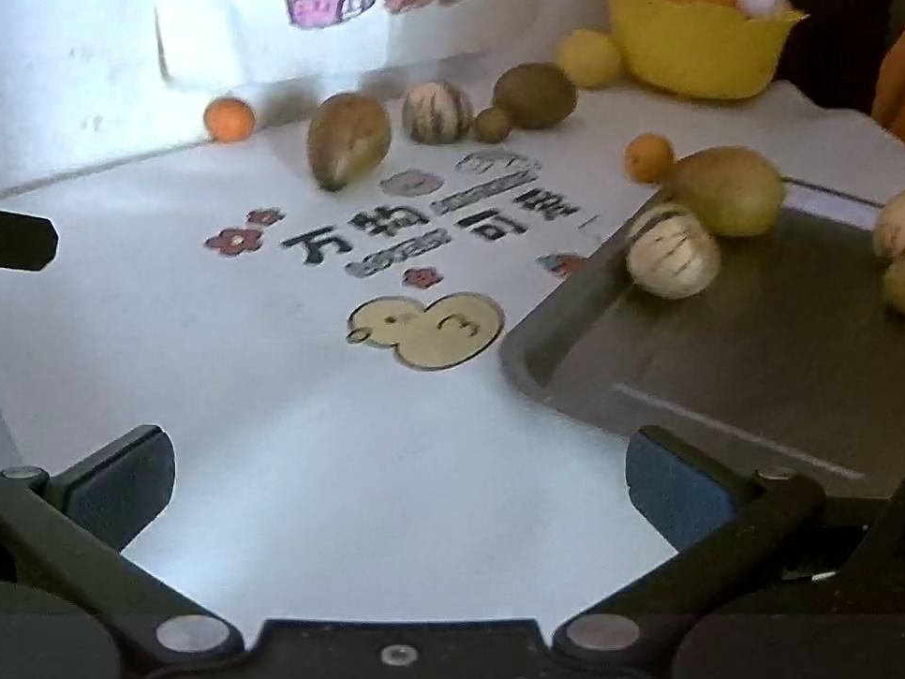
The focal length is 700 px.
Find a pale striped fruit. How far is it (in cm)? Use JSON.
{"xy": [437, 110], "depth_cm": 49.6}
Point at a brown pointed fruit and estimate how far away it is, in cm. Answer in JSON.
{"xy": [348, 151], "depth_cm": 42.6}
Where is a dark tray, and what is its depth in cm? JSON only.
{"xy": [767, 368], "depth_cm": 29.0}
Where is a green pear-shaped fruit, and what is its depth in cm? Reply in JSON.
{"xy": [730, 190], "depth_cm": 37.2}
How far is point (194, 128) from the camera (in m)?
0.495
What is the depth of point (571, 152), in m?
0.509
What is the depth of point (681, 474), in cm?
10.2
